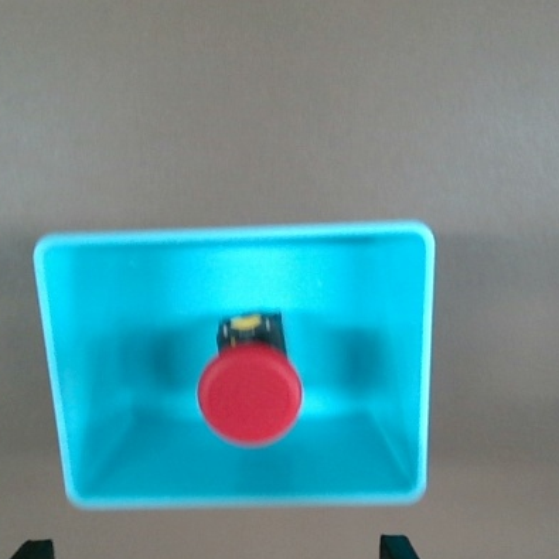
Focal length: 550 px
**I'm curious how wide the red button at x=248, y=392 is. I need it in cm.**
3.7 cm

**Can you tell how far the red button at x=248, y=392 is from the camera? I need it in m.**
0.200 m

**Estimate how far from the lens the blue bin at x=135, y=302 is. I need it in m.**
0.272 m

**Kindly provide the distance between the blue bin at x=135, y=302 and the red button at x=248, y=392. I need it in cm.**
9.9 cm

